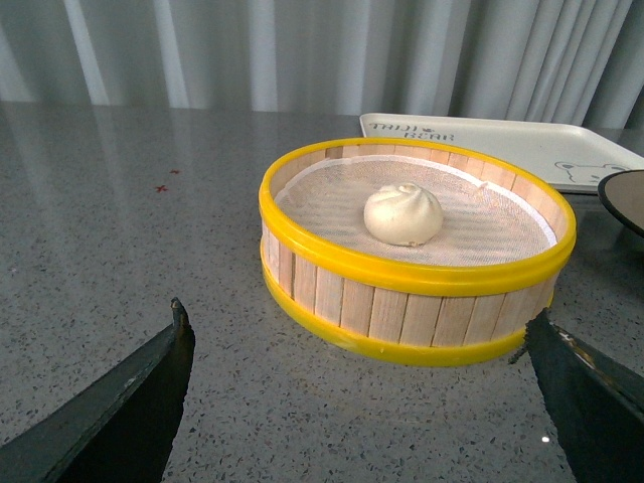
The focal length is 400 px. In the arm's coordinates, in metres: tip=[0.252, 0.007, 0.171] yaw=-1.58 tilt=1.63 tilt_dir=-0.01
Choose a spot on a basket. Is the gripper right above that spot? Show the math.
Basket: pixel (418, 303)
Where the gripper would land: below the image
Gap right in the image ≈ 0.043 m
Gap up in the image ≈ 0.094 m
Image right, in the arm's axes = (cos(yaw), sin(yaw)) = (cos(-1.58), sin(-1.58)) = (-0.009, -1.000)
Image up, in the arm's axes = (-sin(yaw), cos(yaw)) = (1.000, -0.009)
Move = gap right × image right + gap up × image up = 0.043 × (-0.009, -1.000) + 0.094 × (1.000, -0.009) = (0.094, -0.044) m
Goal = tip + move = (0.252, 0.007) + (0.094, -0.044) = (0.346, -0.037) m
Distance to move = √(0.094² + (-0.044)²) = 0.104 m
Lined up (within 0.02 m)? 0.104 ≥ 0.02, so no
